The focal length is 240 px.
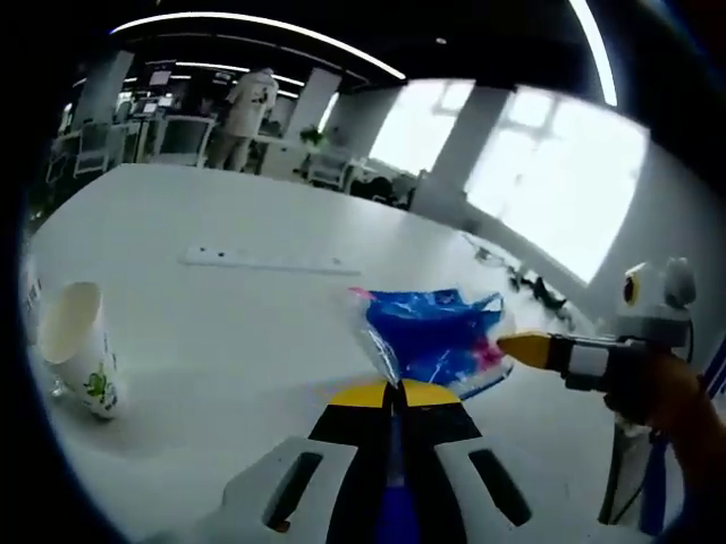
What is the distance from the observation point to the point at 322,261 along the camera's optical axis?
15.73 inches

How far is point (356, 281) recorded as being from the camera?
1.284ft

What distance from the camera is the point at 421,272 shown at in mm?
540

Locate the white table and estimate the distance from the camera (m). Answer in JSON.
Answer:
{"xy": [227, 329], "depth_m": 0.200}

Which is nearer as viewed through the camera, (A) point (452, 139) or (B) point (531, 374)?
(B) point (531, 374)

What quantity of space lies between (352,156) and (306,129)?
84.7cm

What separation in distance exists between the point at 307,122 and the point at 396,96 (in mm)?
2039

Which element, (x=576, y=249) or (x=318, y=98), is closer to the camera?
(x=576, y=249)

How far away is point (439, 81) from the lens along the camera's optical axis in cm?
273.3

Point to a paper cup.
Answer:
(74, 349)

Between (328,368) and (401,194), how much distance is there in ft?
9.166

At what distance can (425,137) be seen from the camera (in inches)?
117.38

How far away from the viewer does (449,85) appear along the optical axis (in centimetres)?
260.4

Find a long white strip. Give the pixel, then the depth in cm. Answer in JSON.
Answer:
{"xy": [270, 262], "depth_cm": 33.0}

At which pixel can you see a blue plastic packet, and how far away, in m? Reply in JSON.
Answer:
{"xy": [436, 338], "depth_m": 0.148}

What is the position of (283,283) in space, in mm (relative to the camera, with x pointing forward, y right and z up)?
(302, -140, -6)

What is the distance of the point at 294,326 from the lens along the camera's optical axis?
0.248 m

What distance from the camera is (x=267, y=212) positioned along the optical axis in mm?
480

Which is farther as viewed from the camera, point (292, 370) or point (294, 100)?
point (294, 100)

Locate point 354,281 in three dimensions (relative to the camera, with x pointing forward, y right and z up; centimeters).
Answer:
(38.9, -5.3, -0.3)

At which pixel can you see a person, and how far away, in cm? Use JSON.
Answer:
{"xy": [246, 108], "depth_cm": 150.7}

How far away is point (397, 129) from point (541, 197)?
8.663 feet
